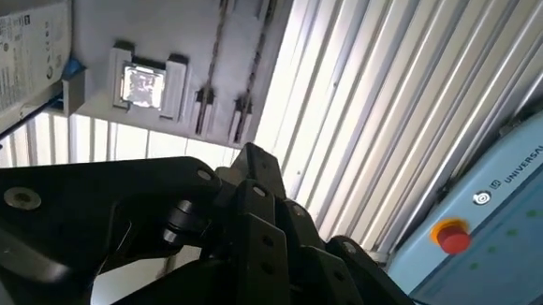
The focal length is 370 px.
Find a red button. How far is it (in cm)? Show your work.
Location: (454, 240)
Opposite edges: (449, 225), (458, 253)
Size in pixels = √((458 - 449)² + (253 - 225)²) = 29 px
Physical size ≈ 3.0 cm
Distance from the camera = focal length × physical size / size in pixels = 370 × 3.0 / 29 = 38.3 cm
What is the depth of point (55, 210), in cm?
7.6
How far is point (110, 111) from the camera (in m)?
0.344
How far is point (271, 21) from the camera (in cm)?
30.3
